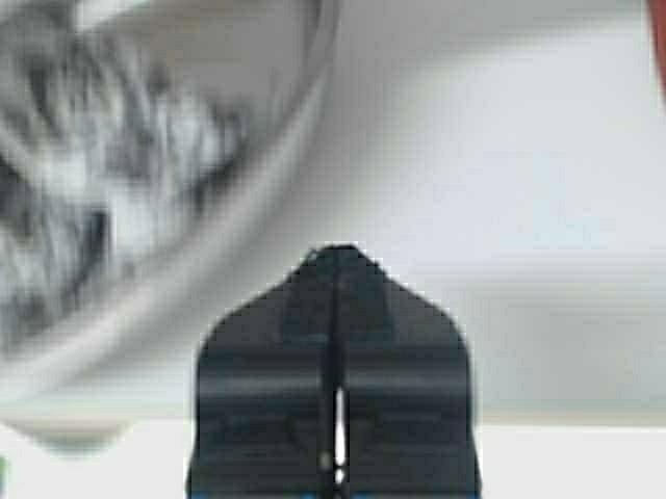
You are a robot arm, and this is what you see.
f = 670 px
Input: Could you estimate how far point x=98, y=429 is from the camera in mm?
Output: 551
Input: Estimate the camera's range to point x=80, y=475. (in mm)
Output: 553
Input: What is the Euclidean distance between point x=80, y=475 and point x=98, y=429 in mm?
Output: 42
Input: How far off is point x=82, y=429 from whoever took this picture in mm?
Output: 547
